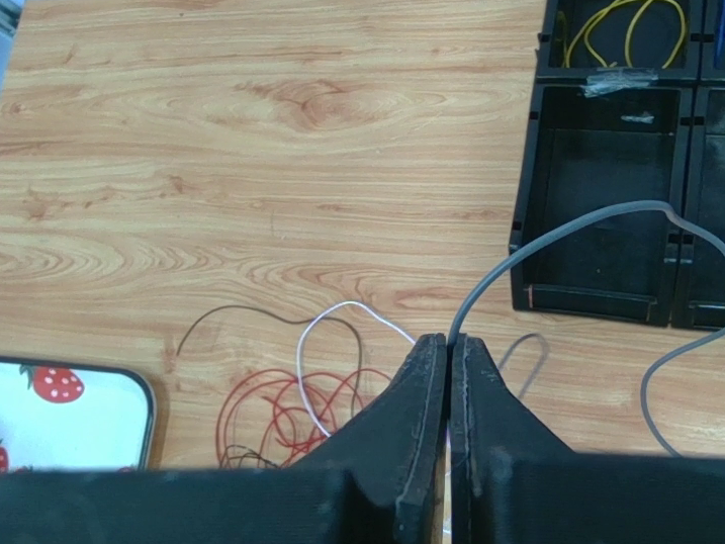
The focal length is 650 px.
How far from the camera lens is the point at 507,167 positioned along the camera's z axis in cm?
57.5

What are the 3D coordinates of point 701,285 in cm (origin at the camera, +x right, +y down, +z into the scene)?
(26.5, 1.1, 47.9)

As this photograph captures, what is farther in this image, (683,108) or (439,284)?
(439,284)

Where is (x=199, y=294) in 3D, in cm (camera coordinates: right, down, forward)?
(-15.7, 2.3, 67.0)

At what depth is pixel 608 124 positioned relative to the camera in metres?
0.530

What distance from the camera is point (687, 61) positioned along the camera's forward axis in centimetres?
44.8

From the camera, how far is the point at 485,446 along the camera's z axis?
0.262ft

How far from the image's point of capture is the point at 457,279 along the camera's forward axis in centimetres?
56.9

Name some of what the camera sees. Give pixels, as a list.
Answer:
- yellow cable (599,20)
- grey cable (637,206)

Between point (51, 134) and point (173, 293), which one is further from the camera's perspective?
point (51, 134)

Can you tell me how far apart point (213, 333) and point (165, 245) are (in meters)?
0.115

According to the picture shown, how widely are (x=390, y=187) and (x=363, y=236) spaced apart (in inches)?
2.06

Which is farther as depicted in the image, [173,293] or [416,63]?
[173,293]

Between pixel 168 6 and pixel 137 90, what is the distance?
10.6cm

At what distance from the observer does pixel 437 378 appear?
0.366 feet

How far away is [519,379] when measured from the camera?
52.8cm

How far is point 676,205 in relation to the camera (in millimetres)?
434

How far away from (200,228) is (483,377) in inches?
23.96
